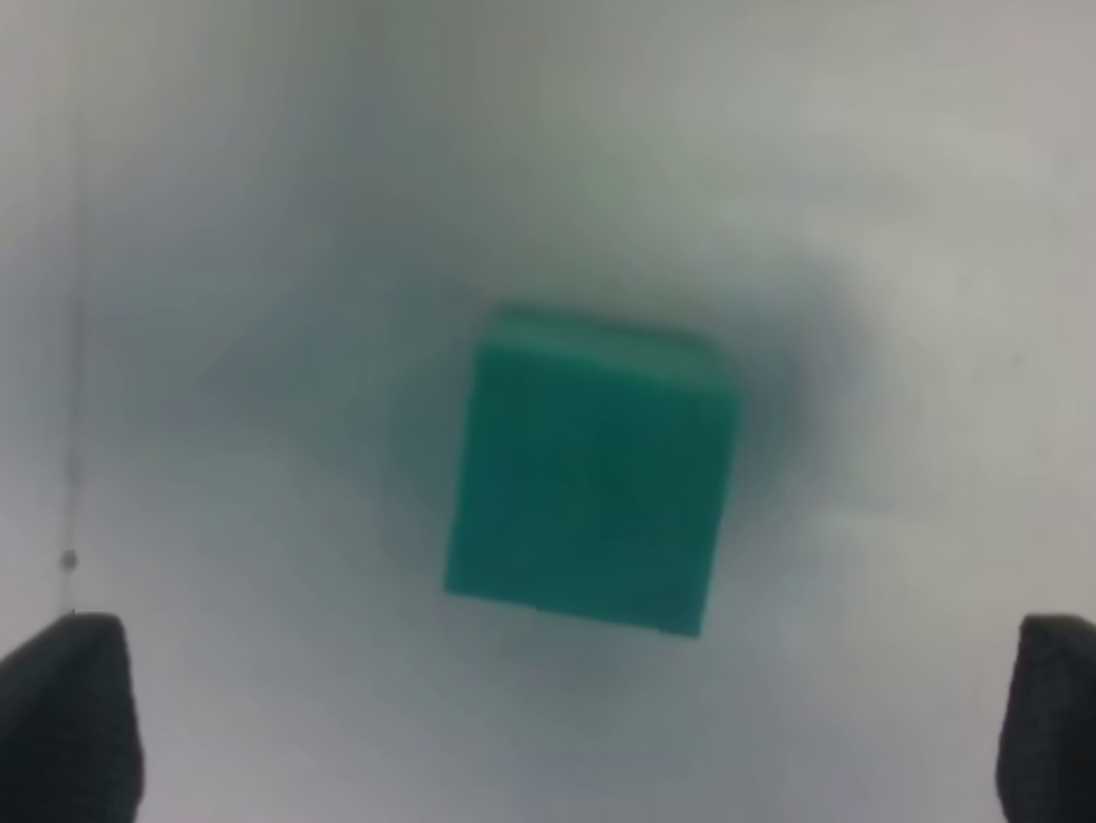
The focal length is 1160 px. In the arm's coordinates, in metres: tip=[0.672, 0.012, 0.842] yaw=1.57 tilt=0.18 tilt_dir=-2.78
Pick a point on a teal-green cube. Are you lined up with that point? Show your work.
Teal-green cube: at (589, 473)
Spot straight below the gripper: (592, 469)
Error right in the picture ≈ -0.001 m
Error up in the picture ≈ 0.000 m
Picture right, in the arm's axes = (cos(yaw), sin(yaw)) = (cos(1.57), sin(1.57)) = (0.001, 1.000)
Picture up, in the arm's axes = (-sin(yaw), cos(yaw)) = (-1.000, 0.001)
Move = error right · picture right + error up · picture up = -0.001 · (0.001, 1.000) + 0.000 · (-1.000, 0.001) = (0.000, -0.001) m
New position = tip + move = (0.672, 0.012) + (0.000, -0.001) = (0.672, 0.011) m
Length of the move = √(0.000² + (-0.001)²) = 0.001 m
Lined up (within 0.02 m)? 0.001 < 0.02, so yes
